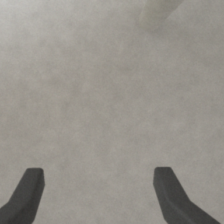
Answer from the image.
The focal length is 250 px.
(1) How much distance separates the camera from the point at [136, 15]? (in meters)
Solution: 1.034 m
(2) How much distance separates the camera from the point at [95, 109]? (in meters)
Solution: 1.090 m
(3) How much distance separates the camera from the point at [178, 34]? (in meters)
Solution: 1.046 m
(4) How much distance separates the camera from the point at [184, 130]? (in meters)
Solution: 1.105 m
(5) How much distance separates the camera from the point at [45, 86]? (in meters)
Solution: 1.074 m
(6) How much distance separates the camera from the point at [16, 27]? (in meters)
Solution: 1.037 m
